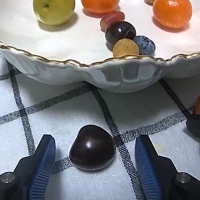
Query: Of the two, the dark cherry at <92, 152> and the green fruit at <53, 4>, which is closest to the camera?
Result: The dark cherry
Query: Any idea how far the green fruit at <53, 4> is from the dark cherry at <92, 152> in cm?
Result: Approximately 15.5 centimeters
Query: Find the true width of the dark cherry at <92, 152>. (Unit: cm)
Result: Approximately 2.6 centimeters
